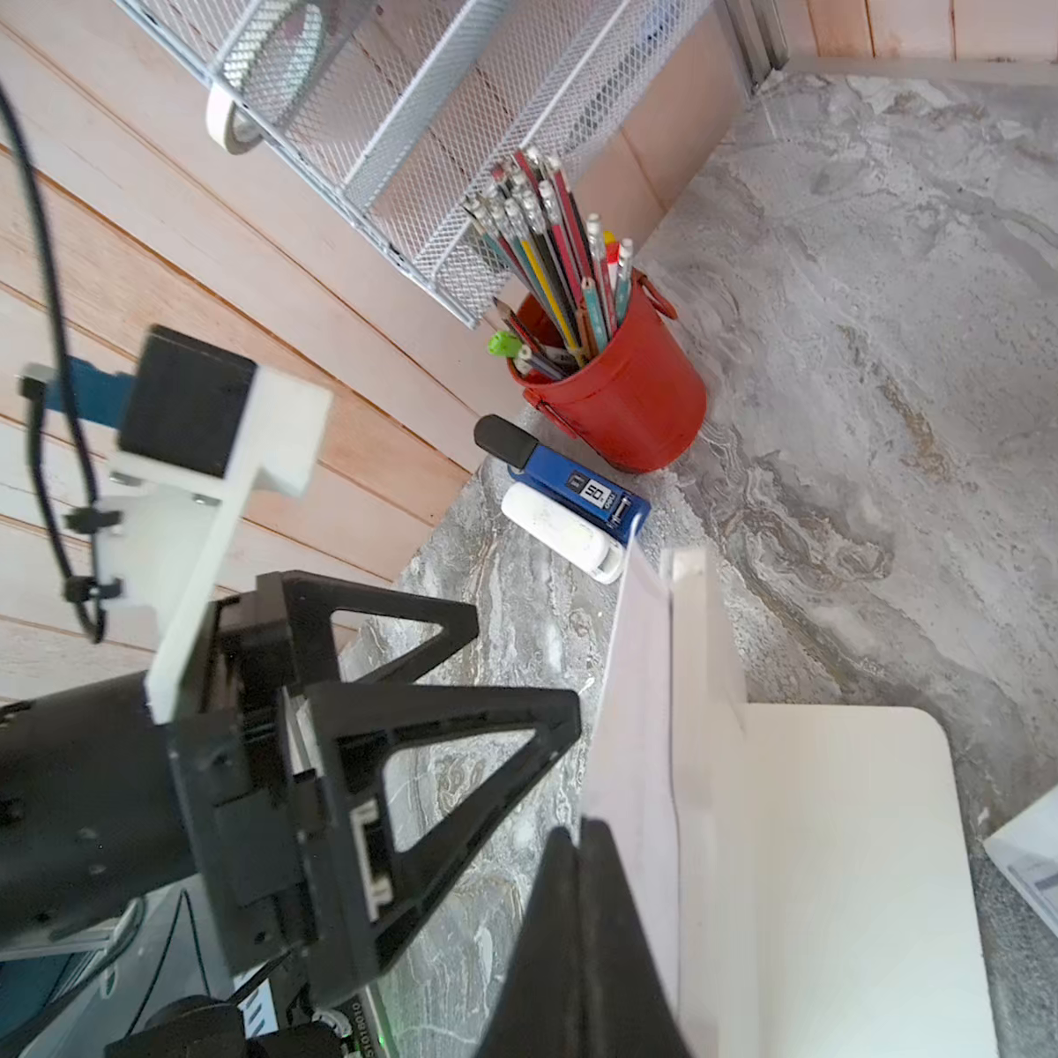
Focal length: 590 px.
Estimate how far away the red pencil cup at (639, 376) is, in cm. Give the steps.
Actual size ≈ 8.8 cm
Opposite edges: (564, 429), (681, 348)
Apparent size = sqrt((681 - 564)^2 + (429 - 348)^2) = 142 px
Depth = focal length * actual size / apparent size = 590 * 8.8 / 142 = 36.6 cm
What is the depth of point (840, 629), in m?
0.322
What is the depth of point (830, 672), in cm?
31.7
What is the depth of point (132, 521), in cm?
16.1
